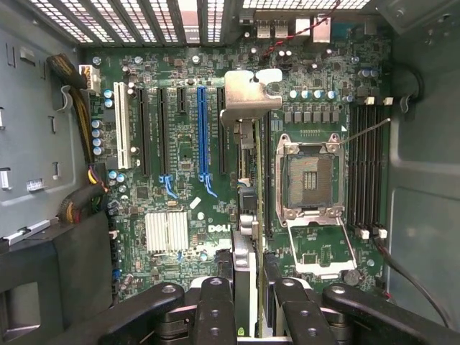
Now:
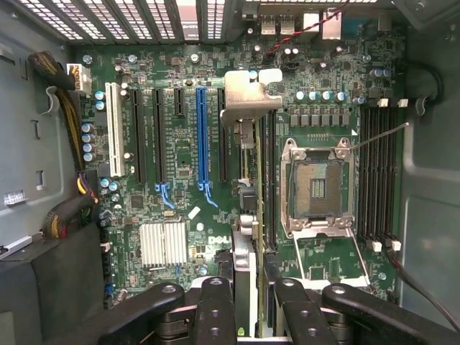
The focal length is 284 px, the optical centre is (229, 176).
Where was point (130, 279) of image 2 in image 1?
[136, 264]
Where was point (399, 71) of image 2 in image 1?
[386, 71]
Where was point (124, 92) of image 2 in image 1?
[131, 91]
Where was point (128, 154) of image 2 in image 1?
[134, 149]
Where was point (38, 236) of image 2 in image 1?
[55, 221]
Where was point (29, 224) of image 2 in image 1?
[47, 209]
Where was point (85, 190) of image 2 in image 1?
[95, 180]
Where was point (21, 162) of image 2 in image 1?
[40, 153]
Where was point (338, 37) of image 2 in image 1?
[328, 41]
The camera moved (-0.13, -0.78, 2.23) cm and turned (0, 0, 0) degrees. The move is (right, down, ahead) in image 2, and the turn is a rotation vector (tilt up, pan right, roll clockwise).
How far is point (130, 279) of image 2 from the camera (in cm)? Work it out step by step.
In image 1: (136, 264)
Lens distortion: small
With the camera's turn undone = (136, 264) rotated by (0, 0, 0) degrees = (136, 264)
Disparity in y = 264 − 279 = -15 px
Pixels from centre = 264 − 176 = 88 px
Depth = (focal length × move down − pixels from centre × move ahead) ÷ disparity = (284 × (-0.78) − 88 × 2.23) ÷ (-15) = (-221.52 − 196.24) ÷ (-15) = -417.76 ÷ (-15) = 27.9 cm
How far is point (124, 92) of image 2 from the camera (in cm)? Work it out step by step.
In image 1: (131, 91)
Lens distortion: small
With the camera's turn undone = (131, 91) rotated by (0, 0, 0) degrees = (131, 91)
Disparity in x = 131 − 124 = 7 px, too small to triangulate
Estimated depth ≈ 26.0 cm
